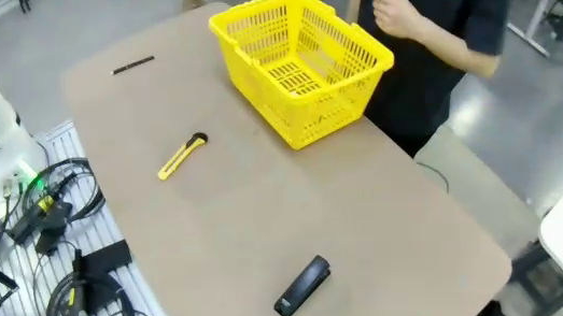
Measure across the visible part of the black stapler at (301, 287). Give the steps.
Physical span: about 11.8 cm
Edge pixels: (278, 313), (326, 261)
Span in the image = sqrt((326 - 278)^2 + (313 - 261)^2) = 71 px
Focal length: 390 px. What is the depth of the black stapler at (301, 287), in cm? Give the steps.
Distance from the camera = focal length * physical span / span in the image = 390 * 11.8 / 71 = 64.8 cm
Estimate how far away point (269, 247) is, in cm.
71.6
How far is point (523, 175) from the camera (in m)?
2.04
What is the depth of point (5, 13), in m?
2.81
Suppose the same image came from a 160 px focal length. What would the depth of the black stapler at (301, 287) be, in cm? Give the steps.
Distance from the camera = focal length * physical span / span in the image = 160 * 11.8 / 71 = 26.6 cm
